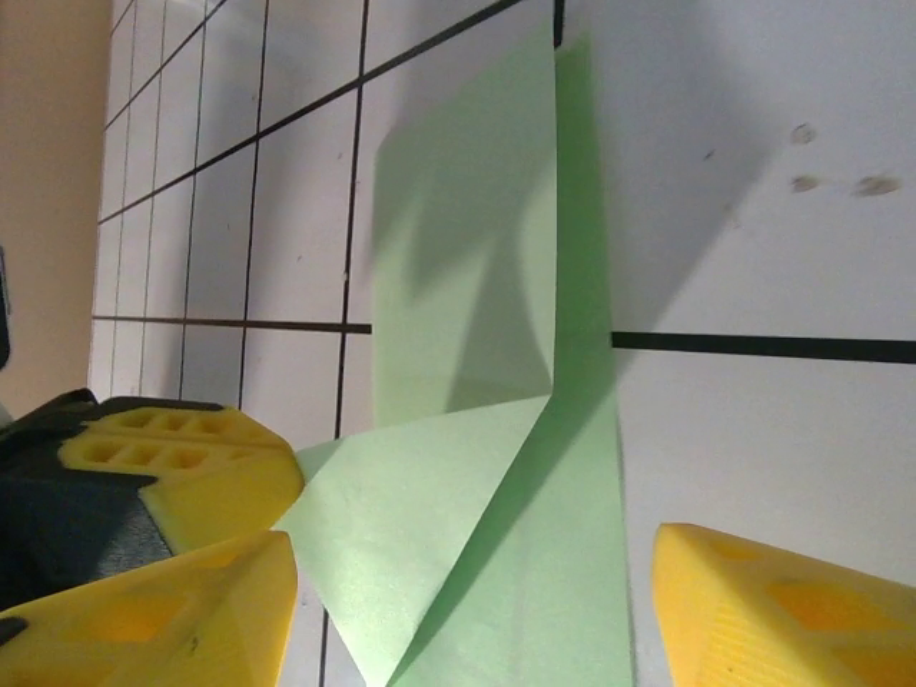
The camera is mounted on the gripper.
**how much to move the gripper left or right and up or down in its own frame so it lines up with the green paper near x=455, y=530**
Left: 0.3 centimetres, down: 4.5 centimetres.

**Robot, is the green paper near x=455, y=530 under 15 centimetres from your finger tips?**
Yes.

